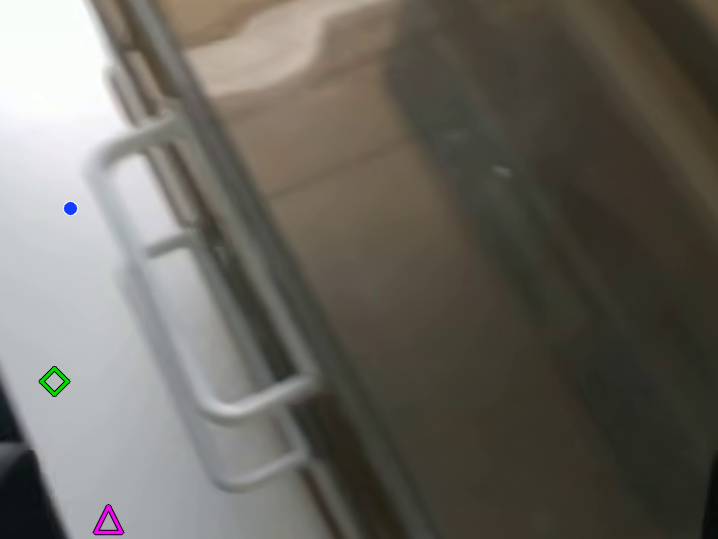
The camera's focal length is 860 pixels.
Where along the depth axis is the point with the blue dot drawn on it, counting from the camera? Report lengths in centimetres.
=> 46.8 cm.
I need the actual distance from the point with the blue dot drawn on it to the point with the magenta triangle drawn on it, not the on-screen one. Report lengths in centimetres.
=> 16.5 cm.
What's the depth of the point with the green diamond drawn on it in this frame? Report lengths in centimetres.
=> 43.9 cm.
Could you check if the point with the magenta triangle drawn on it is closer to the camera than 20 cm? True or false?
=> False.
